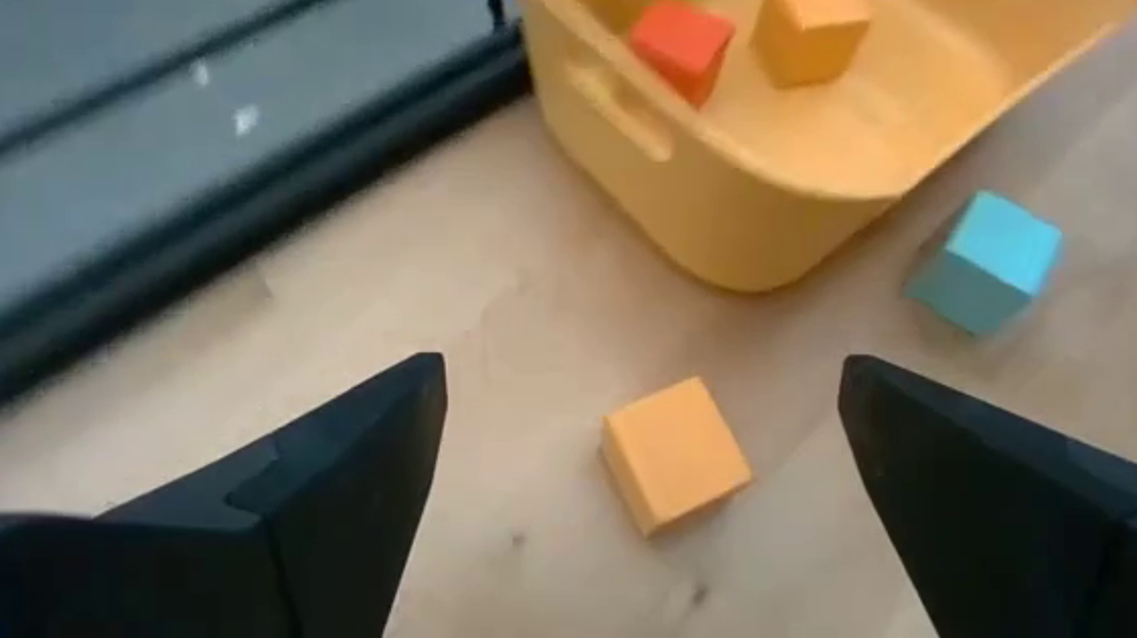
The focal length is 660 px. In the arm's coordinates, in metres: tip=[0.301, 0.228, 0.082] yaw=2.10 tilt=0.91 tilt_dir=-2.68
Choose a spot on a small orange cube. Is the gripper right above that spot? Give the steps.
Small orange cube: pixel (677, 454)
Going straight down, the gripper lands at: (591, 514)
Error right in the image ≈ 0.019 m
Error up in the image ≈ 0.009 m
Image right, in the arm's axes = (cos(yaw), sin(yaw)) = (cos(2.10), sin(2.10)) = (-0.505, 0.863)
Image up, in the arm's axes = (-sin(yaw), cos(yaw)) = (-0.863, -0.505)
Move = error right × image right + error up × image up = 0.019 × (-0.505, 0.863) + 0.009 × (-0.863, -0.505) = (-0.017, 0.012) m
Goal = tip + move = (0.301, 0.228) + (-0.017, 0.012) = (0.284, 0.240) m
Length of the move = √((-0.017)² + 0.012²) = 0.021 m
Lined up (within 0.02 m)? 0.021 ≥ 0.02, so no
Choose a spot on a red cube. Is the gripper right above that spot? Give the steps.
Red cube: pixel (684, 47)
Going straight down, the gripper lands at: (591, 514)
Error right in the image ≈ 0.029 m
Error up in the image ≈ 0.150 m
Image right, in the arm's axes = (cos(yaw), sin(yaw)) = (cos(2.10), sin(2.10)) = (-0.505, 0.863)
Image up, in the arm's axes = (-sin(yaw), cos(yaw)) = (-0.863, -0.505)
Move = error right × image right + error up × image up = 0.029 × (-0.505, 0.863) + 0.150 × (-0.863, -0.505) = (-0.144, -0.051) m
Goal = tip + move = (0.301, 0.228) + (-0.144, -0.051) = (0.157, 0.177) m
Length of the move = √((-0.144)² + (-0.051)²) = 0.153 m
Lined up (within 0.02 m)? 0.153 ≥ 0.02, so no
